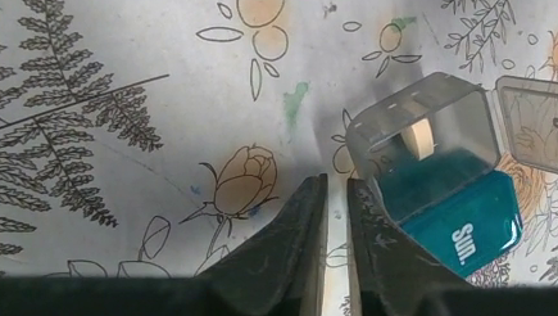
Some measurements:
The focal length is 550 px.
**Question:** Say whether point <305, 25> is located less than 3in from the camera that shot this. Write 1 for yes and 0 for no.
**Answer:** 0

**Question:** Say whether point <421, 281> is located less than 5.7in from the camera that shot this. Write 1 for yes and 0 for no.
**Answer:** 1

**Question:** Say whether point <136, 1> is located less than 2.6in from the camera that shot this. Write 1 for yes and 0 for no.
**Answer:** 0

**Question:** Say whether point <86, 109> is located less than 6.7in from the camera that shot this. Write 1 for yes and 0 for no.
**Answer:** 1

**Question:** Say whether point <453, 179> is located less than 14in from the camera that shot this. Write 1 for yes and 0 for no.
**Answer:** 1

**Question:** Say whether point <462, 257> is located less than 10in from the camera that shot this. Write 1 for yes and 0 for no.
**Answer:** 1

